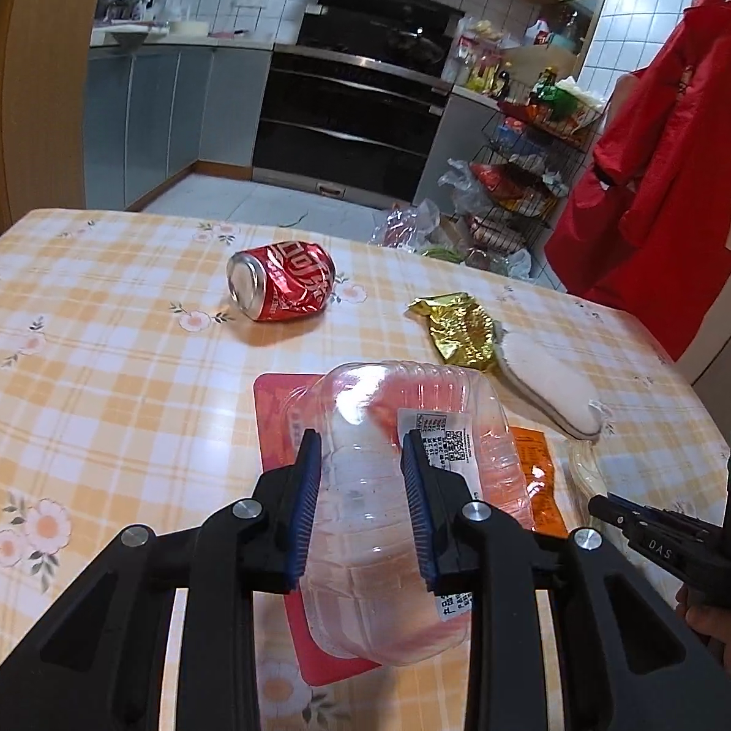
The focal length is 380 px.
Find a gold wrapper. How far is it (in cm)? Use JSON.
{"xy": [458, 330], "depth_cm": 39.1}
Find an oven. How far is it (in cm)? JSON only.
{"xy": [357, 112], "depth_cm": 164.4}
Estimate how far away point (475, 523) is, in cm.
7.0
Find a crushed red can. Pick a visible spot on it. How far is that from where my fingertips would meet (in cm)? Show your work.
Where the fingertips would meet: pixel (359, 440), depth: about 13.1 cm
Crushed red can: pixel (280, 290), depth: about 33.3 cm
Forward = object depth - fingertip depth = 33.3 - 13.1 = 20.2 cm
Right of the fingertips: about -7.1 cm
Down from the fingertips: about -8.1 cm
Total distance = sqrt(forward^2 + right^2 + down^2) = sqrt(20.2^2 + (-7.1)^2 + (-8.1)^2) = 22.9 cm
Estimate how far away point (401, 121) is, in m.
1.664
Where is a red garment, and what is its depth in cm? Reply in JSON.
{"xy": [663, 180], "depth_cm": 48.0}
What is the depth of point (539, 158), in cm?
116.9
